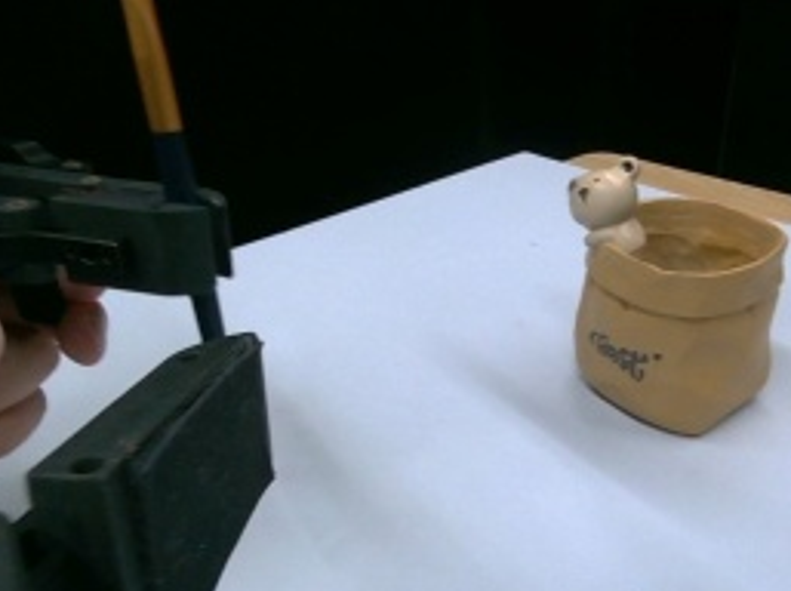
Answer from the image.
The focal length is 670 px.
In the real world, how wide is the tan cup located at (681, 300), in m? Approx. 0.077 meters
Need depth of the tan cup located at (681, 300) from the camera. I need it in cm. Approx. 24.7 centimeters
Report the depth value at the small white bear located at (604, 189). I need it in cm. Approx. 26.1 centimeters
